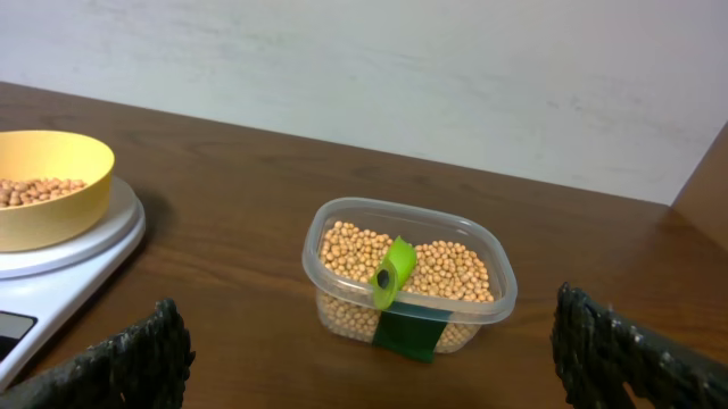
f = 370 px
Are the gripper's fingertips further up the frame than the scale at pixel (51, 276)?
No.
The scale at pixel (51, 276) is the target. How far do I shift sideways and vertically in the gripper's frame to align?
It's 8.8 inches left and 3.4 inches down.
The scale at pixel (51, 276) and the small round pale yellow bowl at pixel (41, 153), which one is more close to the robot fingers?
Closer one's the scale.
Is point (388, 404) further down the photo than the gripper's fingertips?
Yes.
